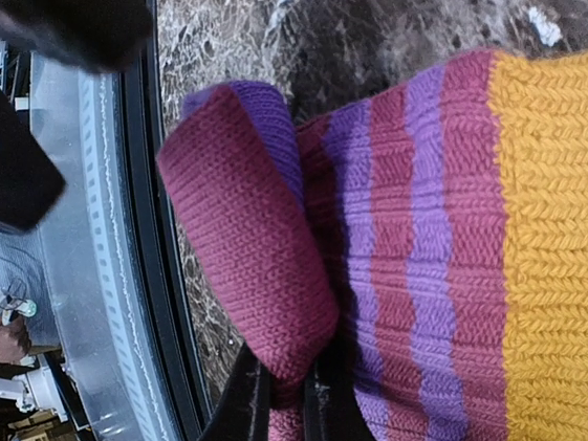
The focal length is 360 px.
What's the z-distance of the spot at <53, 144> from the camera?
It's roughly 30.5 cm from the lens.
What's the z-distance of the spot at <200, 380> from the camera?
It's roughly 15.3 cm from the lens.
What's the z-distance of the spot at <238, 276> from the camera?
It's roughly 6.6 cm from the lens.
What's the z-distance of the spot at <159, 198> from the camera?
It's roughly 15.2 cm from the lens.
